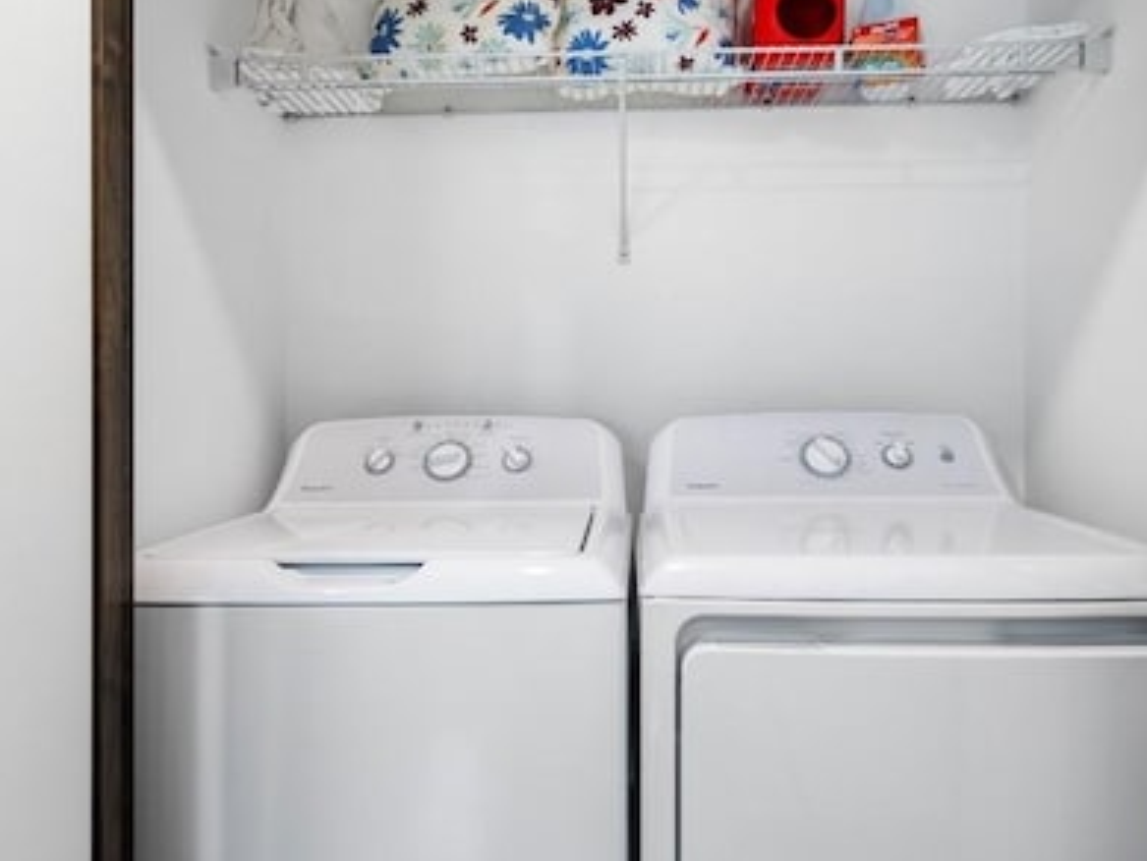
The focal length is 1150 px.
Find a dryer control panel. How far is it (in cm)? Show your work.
Location: (824, 455)
Opposite edges: (653, 458), (992, 455)
Span in the image = √((992 − 653)² + (458 − 455)²) = 339 px
Physical span ≈ 57.5 cm
Depth = focal length × physical span ÷ span in the image = 1150 × 57.5 ÷ 339 = 195.1 cm
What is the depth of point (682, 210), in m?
2.128
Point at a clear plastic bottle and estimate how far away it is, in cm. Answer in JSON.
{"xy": [886, 33], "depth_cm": 190.1}
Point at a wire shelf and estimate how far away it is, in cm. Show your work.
Location: (661, 86)
Opposite edges: (219, 78), (1104, 60)
Span in the image = √((1104 − 219)² + (78 − 60)²) = 885 px
Physical span ≈ 148.5 cm
Depth = focal length × physical span ÷ span in the image = 1150 × 148.5 ÷ 885 = 193.0 cm
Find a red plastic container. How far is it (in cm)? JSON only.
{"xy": [794, 22], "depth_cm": 194.9}
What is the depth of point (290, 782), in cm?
143.9
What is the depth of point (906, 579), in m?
1.428
